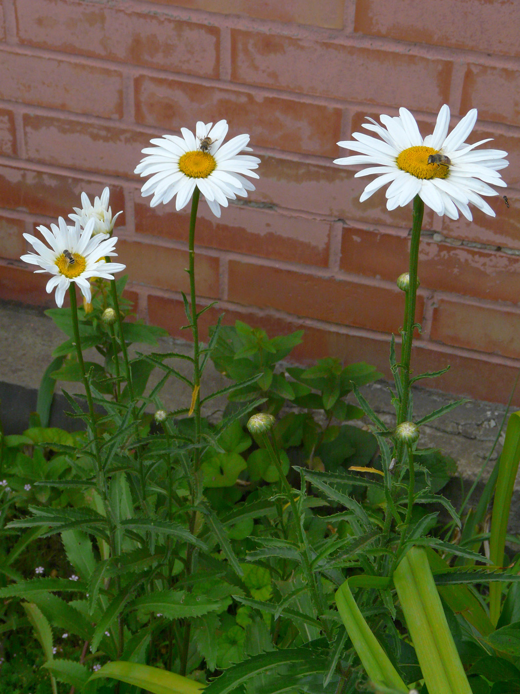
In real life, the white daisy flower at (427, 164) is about 103 millimeters long.
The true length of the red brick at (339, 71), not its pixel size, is 214 millimeters.
